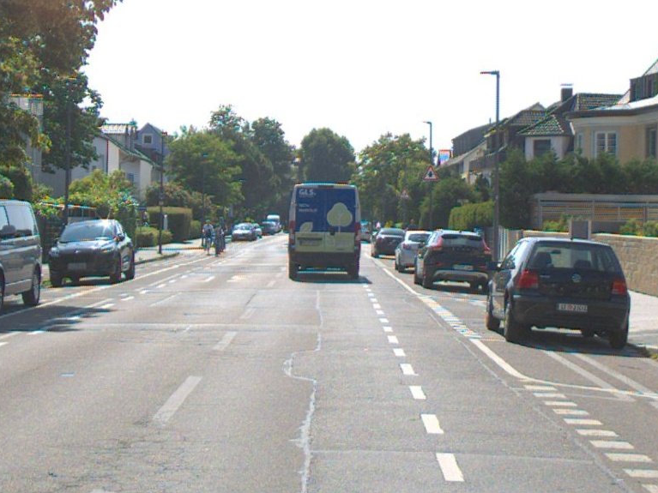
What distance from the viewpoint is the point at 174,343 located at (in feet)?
56.8

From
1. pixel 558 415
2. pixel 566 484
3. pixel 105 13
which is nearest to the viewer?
pixel 566 484

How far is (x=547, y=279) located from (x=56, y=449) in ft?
35.9

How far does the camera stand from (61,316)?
2248 centimetres

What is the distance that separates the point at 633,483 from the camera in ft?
28.1

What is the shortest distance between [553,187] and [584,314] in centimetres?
3875

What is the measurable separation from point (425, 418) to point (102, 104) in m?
70.0

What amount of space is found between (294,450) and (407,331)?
1099 centimetres

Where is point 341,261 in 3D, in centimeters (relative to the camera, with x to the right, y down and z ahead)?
(31, 38, 3831)

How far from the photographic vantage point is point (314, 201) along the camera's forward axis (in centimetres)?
3836

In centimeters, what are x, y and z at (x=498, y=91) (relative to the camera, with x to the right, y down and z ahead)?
(501, -437, 4091)

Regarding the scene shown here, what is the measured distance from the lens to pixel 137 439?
32.5 ft

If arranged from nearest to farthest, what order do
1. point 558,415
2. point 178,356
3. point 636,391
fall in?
point 558,415
point 636,391
point 178,356

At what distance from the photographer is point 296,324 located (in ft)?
68.0

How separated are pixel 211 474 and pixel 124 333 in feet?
33.8

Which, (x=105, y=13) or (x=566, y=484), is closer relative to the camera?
(x=566, y=484)

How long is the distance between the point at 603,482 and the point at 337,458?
5.59ft

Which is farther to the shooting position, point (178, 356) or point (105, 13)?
point (105, 13)

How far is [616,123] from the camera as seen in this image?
71.0 m

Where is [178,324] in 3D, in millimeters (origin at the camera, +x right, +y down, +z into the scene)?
(-2225, 1095, 20369)

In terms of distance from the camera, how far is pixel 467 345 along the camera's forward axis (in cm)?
1826

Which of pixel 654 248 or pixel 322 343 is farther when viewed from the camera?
pixel 654 248

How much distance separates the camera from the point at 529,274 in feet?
62.8
